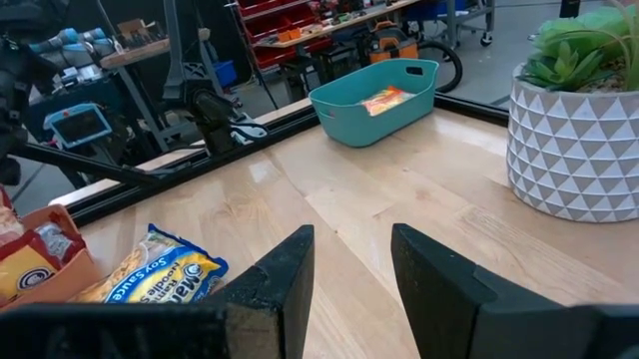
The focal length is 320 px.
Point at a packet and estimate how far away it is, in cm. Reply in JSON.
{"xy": [170, 273], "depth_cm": 31.0}
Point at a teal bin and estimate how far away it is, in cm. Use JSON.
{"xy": [355, 129], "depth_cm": 49.4}
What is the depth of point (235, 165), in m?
0.578
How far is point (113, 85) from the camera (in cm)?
220.6
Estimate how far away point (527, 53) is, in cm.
299.5
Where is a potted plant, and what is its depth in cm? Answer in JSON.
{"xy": [573, 125], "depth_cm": 24.8}
